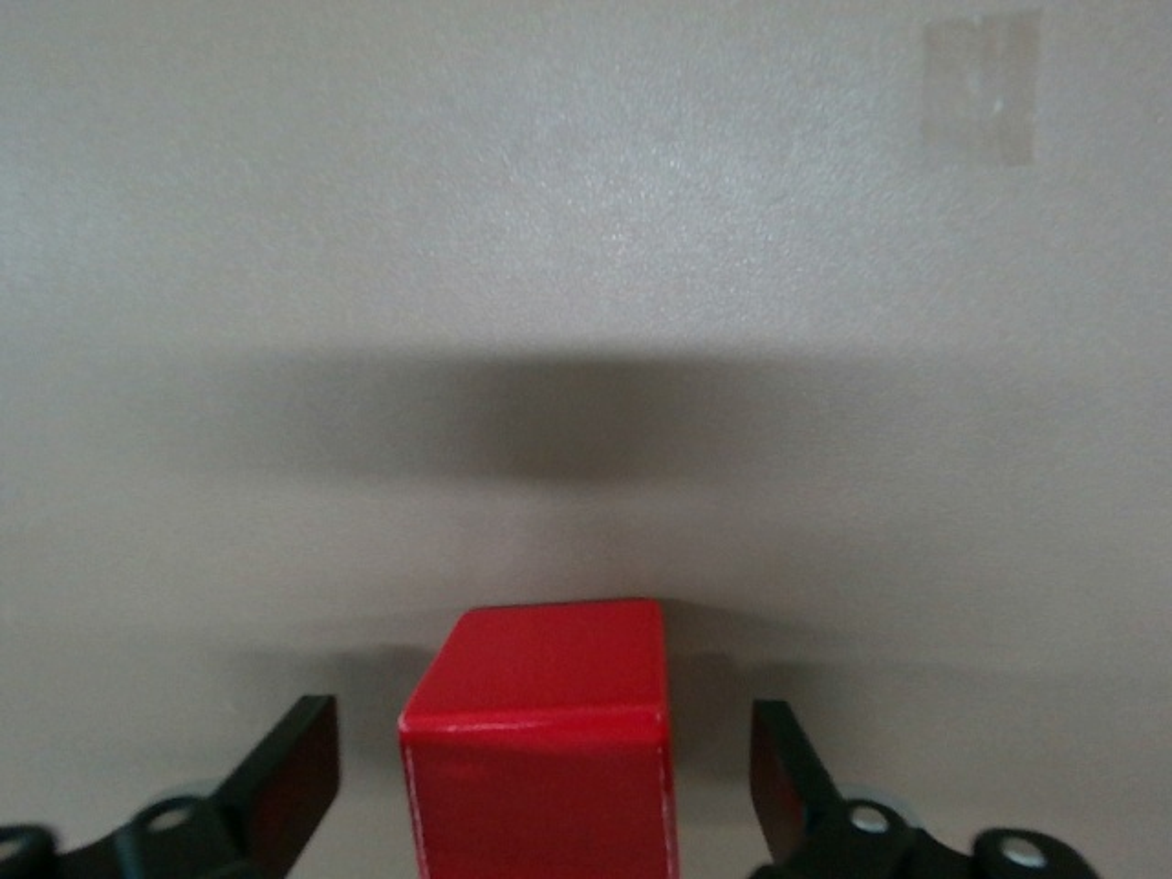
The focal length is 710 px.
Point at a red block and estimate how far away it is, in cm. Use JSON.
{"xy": [535, 746], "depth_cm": 12.2}
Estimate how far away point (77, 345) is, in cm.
15.8
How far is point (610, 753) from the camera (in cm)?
12.1
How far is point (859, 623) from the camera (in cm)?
15.9
